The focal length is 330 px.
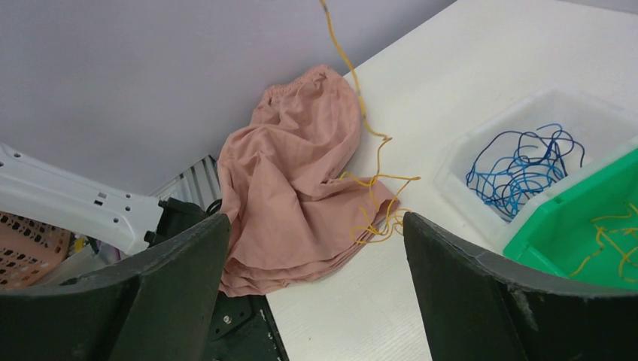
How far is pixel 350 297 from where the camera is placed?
0.403 m

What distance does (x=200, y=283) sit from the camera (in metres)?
0.113

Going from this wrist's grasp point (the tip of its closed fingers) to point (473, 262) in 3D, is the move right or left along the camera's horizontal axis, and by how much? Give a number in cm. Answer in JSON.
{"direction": "right", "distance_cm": 4.4}

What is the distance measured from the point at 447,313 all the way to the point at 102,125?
27.30 inches

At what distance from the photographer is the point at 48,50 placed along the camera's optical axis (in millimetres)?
511

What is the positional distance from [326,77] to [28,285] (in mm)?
754

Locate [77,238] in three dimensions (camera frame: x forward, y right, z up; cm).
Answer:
(73.2, -54.6, -13.0)

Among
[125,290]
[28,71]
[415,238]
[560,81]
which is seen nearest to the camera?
[125,290]

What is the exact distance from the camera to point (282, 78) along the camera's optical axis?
70.5 cm

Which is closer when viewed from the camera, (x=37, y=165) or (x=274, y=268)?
(x=37, y=165)

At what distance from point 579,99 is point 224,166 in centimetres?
50.6

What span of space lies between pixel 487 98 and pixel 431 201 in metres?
0.208

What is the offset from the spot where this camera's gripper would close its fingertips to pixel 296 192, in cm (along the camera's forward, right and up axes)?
(37.6, -3.2, 0.0)

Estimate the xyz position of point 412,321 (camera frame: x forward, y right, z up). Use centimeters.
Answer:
(35.8, 10.5, -15.5)

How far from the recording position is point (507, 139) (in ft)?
1.313

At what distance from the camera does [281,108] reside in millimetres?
618

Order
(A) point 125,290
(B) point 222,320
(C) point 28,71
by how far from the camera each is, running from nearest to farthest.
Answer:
(A) point 125,290
(B) point 222,320
(C) point 28,71

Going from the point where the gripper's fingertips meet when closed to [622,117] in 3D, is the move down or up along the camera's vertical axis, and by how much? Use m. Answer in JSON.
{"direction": "up", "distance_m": 0.081}

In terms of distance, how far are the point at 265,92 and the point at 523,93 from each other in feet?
1.533

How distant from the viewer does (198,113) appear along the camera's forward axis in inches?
26.48

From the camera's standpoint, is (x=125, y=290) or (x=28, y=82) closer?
(x=125, y=290)

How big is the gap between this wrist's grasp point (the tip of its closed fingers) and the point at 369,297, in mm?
282

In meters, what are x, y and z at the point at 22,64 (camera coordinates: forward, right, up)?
(0.508, -0.464, 0.185)

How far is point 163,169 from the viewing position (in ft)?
2.340

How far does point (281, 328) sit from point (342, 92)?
425 mm

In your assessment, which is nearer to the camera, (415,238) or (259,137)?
(415,238)

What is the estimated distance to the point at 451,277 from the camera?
0.095 meters
